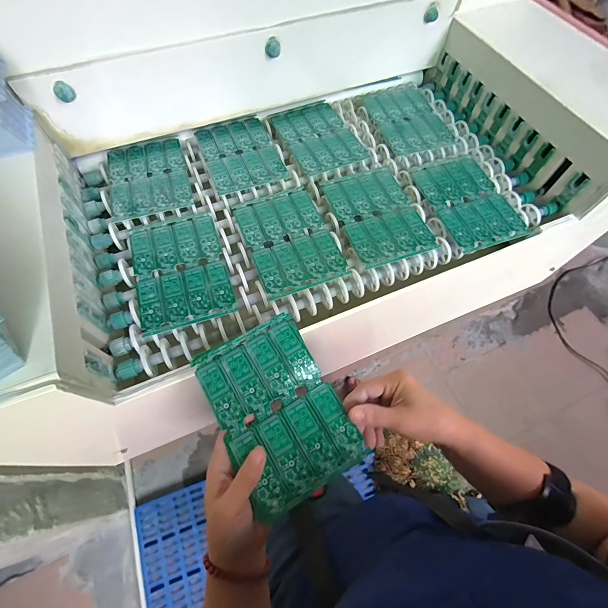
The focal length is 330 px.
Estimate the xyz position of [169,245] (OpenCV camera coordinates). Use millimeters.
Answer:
(-190, -83, 464)

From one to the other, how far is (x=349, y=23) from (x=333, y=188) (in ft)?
1.192

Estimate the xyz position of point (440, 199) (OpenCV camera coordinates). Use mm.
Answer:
(215, -165, 520)

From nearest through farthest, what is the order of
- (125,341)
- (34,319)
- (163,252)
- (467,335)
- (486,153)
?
(34,319) → (125,341) → (163,252) → (486,153) → (467,335)

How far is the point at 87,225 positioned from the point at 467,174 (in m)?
0.606

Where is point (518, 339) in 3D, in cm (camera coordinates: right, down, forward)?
(95.9, 15.7, 146.7)

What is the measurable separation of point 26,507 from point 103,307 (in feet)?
2.137

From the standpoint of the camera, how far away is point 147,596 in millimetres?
1042

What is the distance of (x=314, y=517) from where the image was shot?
0.484m

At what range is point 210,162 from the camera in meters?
0.541

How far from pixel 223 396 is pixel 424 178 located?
45.7 centimetres

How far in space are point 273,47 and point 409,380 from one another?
1.715 ft

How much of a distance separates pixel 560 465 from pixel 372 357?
794 millimetres

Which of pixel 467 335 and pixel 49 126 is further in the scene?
pixel 467 335

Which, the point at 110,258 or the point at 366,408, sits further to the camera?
the point at 110,258

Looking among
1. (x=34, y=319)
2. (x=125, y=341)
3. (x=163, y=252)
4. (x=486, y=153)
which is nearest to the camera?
(x=34, y=319)

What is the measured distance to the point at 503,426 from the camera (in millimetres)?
1281

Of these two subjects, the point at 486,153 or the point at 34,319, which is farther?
the point at 486,153

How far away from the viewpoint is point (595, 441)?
1.275m

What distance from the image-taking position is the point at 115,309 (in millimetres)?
453

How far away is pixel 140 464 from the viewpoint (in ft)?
4.009

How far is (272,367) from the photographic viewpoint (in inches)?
14.19

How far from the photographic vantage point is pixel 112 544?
112.4 centimetres
